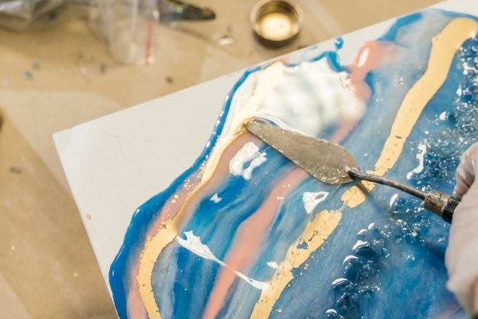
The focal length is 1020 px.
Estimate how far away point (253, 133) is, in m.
0.476
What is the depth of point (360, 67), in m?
0.490
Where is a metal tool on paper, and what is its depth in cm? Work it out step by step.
Pixel: (340, 164)
Endpoints: (245, 126), (453, 210)
Apparent size = √((453 − 245)² + (210 − 126)²) = 224 px
True size ≈ 10.4 cm
Depth = focal length × true size ÷ apparent size = 1020 × 10.4 ÷ 224 = 47.4 cm
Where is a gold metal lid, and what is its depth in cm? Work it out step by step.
Pixel: (276, 21)
Endpoints: (250, 22), (302, 20)
Apparent size = √((302 − 250)² + (22 − 20)²) = 52 px
True size ≈ 3.0 cm
Depth = focal length × true size ÷ apparent size = 1020 × 3.0 ÷ 52 = 58.8 cm
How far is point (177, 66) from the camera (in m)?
0.585
